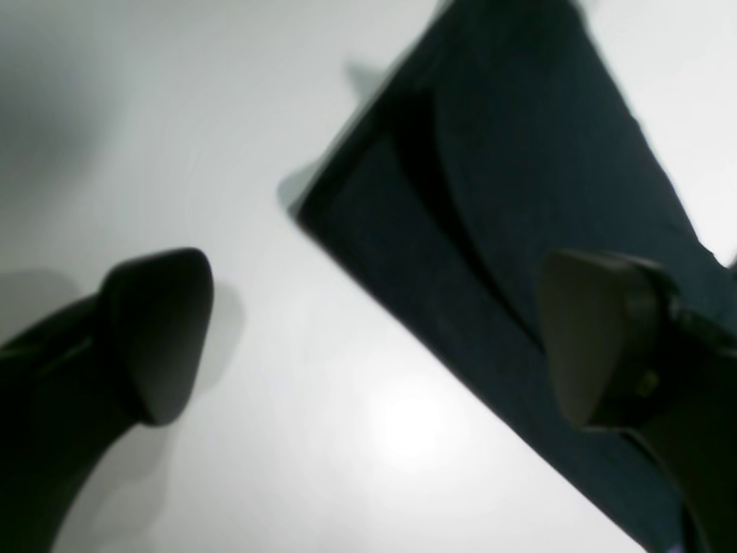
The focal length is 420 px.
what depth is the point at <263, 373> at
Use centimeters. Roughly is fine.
19 cm.

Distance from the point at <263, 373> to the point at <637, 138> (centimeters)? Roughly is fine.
Around 40 cm.

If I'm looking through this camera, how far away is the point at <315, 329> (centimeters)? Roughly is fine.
21 cm from the camera.

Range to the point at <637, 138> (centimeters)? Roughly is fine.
Close to 38 cm.

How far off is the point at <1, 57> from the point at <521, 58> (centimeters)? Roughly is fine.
About 29 cm, straight-line.

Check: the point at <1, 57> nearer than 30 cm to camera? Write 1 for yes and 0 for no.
1

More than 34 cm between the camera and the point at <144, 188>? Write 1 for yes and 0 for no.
0

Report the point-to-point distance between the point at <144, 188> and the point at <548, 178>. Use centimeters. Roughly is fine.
They're about 26 cm apart.

